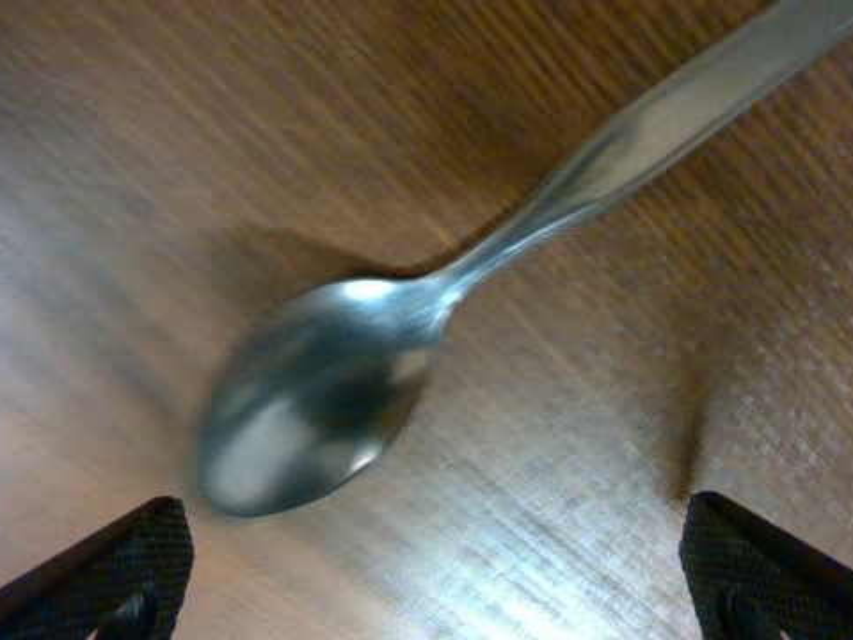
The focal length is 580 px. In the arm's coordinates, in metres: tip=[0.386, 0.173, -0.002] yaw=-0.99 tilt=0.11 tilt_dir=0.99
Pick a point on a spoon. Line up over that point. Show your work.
Spoon: at (318, 390)
Where the gripper would land: (438, 496)
Offset right in the image ≈ -0.018 m
Offset up in the image ≈ 0.023 m
Image right, in the arm's axes = (cos(yaw), sin(yaw)) = (cos(-0.99), sin(-0.99)) = (0.549, -0.836)
Image up, in the arm's axes = (-sin(yaw), cos(yaw)) = (0.836, 0.549)
Move = offset right × image right + offset up × image up = -0.018 × (0.549, -0.836) + 0.023 × (0.836, 0.549) = (0.009, 0.028) m
Target = tip + move = (0.386, 0.173) + (0.009, 0.028) = (0.395, 0.201) m
Distance to move = √(0.009² + 0.028²) = 0.029 m
Already lined up (within 0.02 m)? 0.029 ≥ 0.02, so no
